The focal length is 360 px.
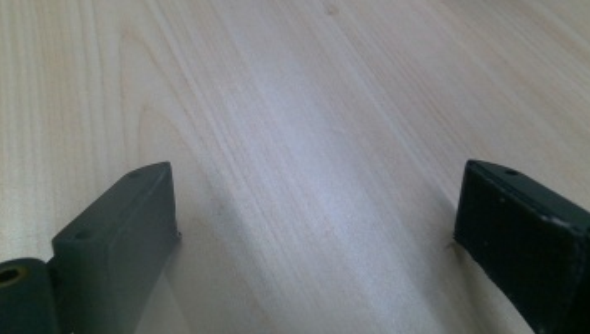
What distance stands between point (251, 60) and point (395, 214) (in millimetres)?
74

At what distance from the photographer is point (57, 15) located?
0.146 meters

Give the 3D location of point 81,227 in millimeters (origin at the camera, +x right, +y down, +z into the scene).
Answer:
(-36, 10, 60)

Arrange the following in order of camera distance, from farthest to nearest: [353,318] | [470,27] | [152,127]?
[470,27] → [152,127] → [353,318]

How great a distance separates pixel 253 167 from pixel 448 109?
0.068 meters

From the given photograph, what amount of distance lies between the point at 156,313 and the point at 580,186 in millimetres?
125

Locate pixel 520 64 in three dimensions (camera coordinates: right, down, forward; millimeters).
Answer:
(82, -37, 133)

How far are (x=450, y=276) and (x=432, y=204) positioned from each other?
0.020 meters

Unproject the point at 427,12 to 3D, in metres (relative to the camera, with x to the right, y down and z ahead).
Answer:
(0.053, -0.062, 0.146)

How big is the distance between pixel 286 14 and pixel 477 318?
12.2cm

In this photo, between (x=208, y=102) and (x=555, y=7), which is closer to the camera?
(x=208, y=102)

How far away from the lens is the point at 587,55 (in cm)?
13.5

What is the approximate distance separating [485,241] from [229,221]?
6.4 centimetres

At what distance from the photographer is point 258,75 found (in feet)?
0.423

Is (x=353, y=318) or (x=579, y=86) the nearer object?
(x=353, y=318)

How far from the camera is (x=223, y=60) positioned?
0.132 meters

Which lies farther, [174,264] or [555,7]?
[555,7]

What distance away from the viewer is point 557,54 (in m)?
0.135

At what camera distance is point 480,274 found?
0.097 metres

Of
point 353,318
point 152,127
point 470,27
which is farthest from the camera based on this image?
point 470,27

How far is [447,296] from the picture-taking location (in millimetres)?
94

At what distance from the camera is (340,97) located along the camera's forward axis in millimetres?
124

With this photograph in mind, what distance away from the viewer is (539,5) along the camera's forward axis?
148 mm
